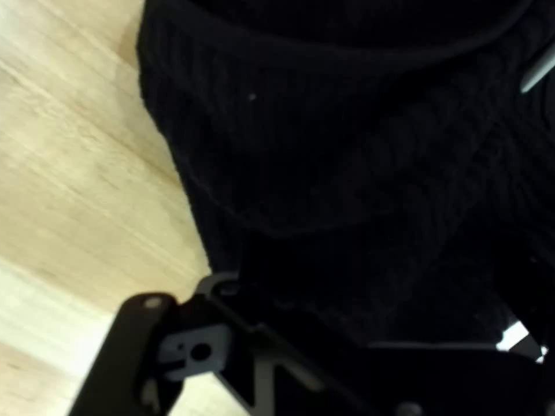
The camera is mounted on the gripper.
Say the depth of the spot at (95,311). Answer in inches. It's roughly 7 inches from the lens.
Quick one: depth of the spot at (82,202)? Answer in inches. 6 inches from the camera.
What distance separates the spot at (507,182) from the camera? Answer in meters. Maybe 0.16 meters.
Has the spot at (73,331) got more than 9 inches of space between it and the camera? no
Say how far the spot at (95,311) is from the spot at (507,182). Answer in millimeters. Somewhere around 168 millimeters.
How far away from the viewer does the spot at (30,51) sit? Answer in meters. Depth: 0.15 meters.
